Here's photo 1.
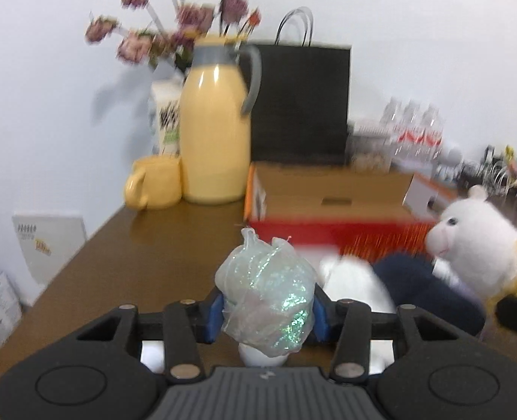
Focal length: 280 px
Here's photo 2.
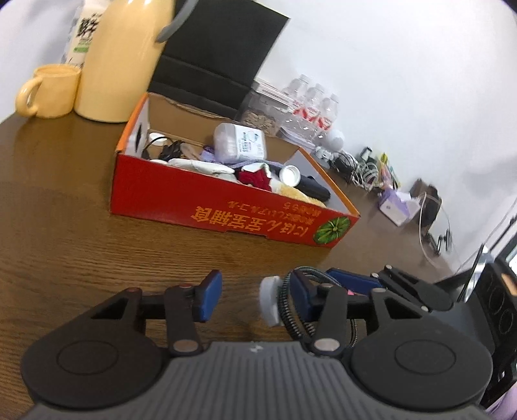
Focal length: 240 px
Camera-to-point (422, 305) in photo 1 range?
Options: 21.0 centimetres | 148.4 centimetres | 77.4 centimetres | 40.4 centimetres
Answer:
21.0 centimetres
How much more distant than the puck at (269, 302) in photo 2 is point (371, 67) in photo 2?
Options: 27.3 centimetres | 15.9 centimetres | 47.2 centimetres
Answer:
47.2 centimetres
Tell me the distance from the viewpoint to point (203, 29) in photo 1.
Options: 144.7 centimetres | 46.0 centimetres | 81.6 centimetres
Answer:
46.0 centimetres
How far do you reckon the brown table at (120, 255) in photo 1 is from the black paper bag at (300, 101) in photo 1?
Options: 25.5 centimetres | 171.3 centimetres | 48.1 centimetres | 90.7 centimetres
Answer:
48.1 centimetres
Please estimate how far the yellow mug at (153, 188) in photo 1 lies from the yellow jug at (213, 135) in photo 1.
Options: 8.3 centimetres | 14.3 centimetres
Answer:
14.3 centimetres
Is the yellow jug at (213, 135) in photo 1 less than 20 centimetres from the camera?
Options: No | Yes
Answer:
No
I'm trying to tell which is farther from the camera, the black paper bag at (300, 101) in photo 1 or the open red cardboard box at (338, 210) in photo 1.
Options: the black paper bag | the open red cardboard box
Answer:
the black paper bag
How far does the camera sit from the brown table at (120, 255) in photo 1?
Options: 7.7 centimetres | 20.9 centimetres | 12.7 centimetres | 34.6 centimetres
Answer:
34.6 centimetres
